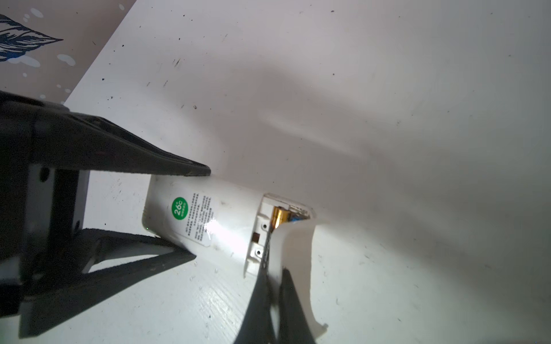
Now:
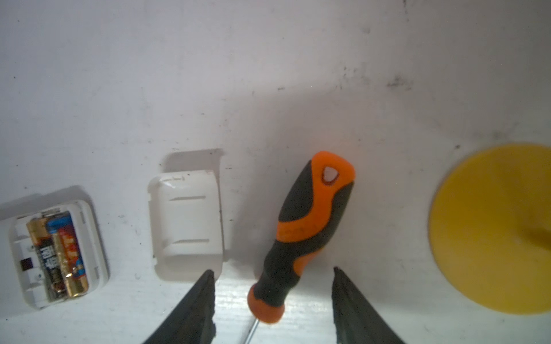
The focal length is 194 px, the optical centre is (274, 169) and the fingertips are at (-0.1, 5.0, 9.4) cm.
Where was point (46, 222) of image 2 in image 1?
[288, 215]
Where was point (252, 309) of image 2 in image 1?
out of view
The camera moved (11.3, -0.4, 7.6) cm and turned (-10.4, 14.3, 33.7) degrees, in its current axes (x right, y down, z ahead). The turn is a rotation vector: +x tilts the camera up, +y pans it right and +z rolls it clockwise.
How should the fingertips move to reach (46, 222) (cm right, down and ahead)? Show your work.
Match in image 1: (288, 215)
Lens distortion: small
With the camera's turn undone = (288, 215) rotated by (10.4, -14.3, -33.7) degrees = (255, 179)
Parallax in x = 255 - 46 = 209 px
Pixels from centre = 255 - 274 = -19 px
Depth = (focal length · move right - pixels from centre · move ahead) / parallax = (194 · 11.3 - (-19) · 7.6) / 209 = (2192.2 - (-144.4)) / 209 = 2336.6 / 209 = 11.2 cm
Right of the camera = (x - centre x) · depth / focal length = (46 - 274) · 11.2 / 194 = -13.2 cm
Down from the camera = (y - centre y) · depth / focal length = (222 - 169) · 11.2 / 194 = 3.1 cm
Offset = (right, down, depth) - fingertips = (-13.2, 3.1, 11.2) - (-0.1, 5.0, 9.4) = (-13.1, -1.9, 1.8) cm
Between the fingers? no
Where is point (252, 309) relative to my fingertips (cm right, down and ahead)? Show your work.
Match in image 1: out of view, so can't triangulate
Estimated depth ≈ 8.9 cm
Right of the camera ≈ -1.0 cm
Down from the camera ≈ 6.1 cm
Offset = (right, down, depth) - fingertips = (-1.0, 6.1, 8.9) - (-0.1, 5.0, 9.4) = (-0.9, 1.1, -0.5) cm
Between the fingers? yes
